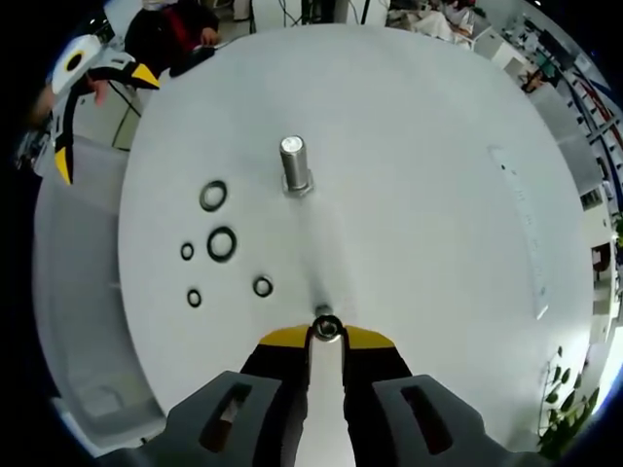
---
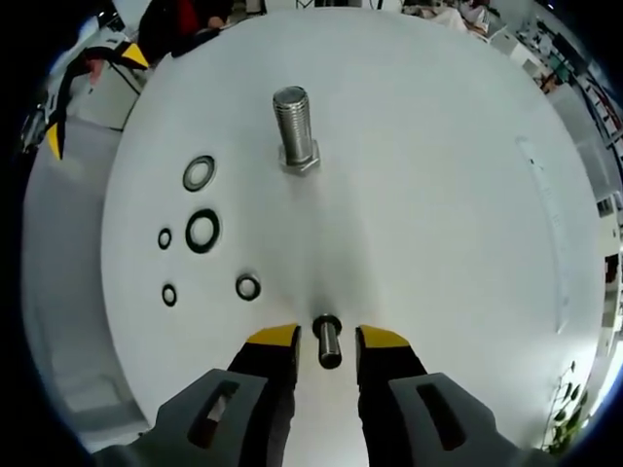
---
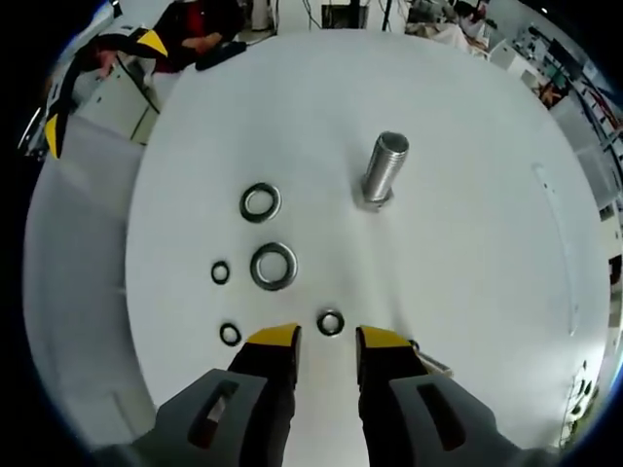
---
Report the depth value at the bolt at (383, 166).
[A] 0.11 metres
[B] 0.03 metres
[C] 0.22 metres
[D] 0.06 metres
A
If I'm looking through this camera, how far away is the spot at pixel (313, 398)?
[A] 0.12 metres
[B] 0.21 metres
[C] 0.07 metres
A
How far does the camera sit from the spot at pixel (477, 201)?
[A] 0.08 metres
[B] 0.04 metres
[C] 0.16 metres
C
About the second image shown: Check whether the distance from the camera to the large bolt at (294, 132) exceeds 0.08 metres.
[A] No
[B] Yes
B
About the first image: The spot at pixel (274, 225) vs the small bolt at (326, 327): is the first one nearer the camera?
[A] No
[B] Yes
A
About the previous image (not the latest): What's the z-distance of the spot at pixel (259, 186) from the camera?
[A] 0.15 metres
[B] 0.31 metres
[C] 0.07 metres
A
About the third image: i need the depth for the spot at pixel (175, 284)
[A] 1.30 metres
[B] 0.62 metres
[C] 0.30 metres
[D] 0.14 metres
D
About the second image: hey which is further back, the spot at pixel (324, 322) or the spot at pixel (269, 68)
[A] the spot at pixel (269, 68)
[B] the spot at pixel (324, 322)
A
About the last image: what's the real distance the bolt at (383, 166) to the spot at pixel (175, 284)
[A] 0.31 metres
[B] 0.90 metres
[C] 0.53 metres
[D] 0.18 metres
D
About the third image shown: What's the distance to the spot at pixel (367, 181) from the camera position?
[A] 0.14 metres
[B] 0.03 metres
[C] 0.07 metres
A
